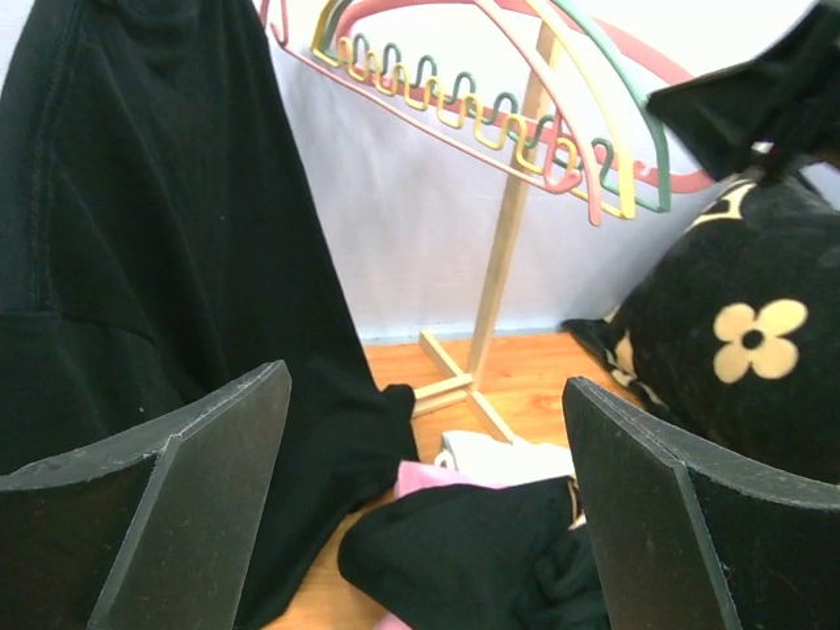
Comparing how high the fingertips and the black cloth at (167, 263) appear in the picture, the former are lower.
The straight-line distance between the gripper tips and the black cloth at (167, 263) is 19 centimetres.
